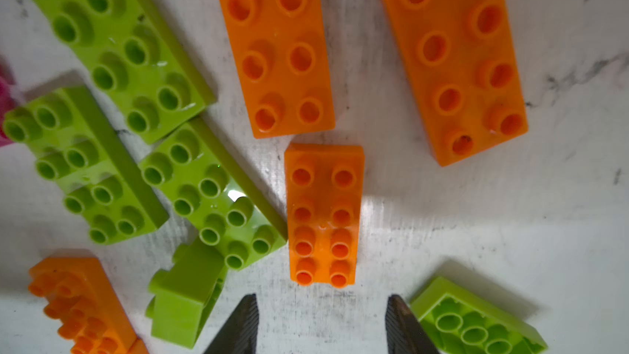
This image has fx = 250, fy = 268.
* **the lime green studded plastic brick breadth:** 34 millimeters.
